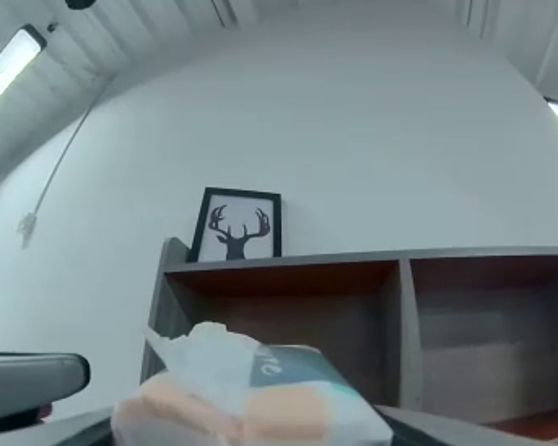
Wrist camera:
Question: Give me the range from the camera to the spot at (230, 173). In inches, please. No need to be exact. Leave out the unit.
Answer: 23

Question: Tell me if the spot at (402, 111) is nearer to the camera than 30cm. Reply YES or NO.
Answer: NO

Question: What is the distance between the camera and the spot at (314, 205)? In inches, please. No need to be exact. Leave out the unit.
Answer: 19

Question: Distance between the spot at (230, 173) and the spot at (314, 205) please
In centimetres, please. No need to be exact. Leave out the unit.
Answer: 23

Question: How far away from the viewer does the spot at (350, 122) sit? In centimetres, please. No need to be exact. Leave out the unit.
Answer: 60

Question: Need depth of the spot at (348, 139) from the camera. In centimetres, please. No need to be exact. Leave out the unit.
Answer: 57

